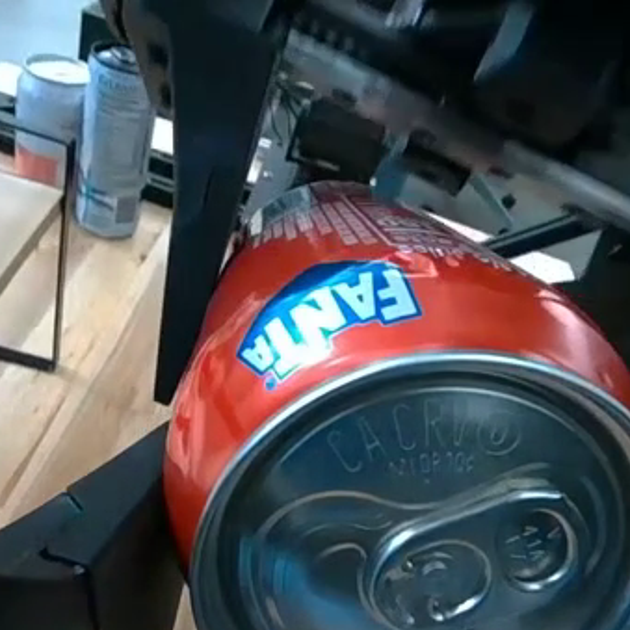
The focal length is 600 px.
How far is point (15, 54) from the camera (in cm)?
254.3
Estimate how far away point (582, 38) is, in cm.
10.8
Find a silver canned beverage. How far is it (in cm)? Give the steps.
Position in the image: (119, 114)
Endpoints: (82, 139), (149, 145)
Size in pixels = √((149 - 82)² + (145 - 139)²) = 67 px
True size ≈ 5.4 cm
Distance = focal length · true size / size in pixels = 600 · 5.4 / 67 = 48.4 cm
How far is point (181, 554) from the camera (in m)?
0.078
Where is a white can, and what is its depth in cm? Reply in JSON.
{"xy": [54, 77], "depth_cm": 48.5}
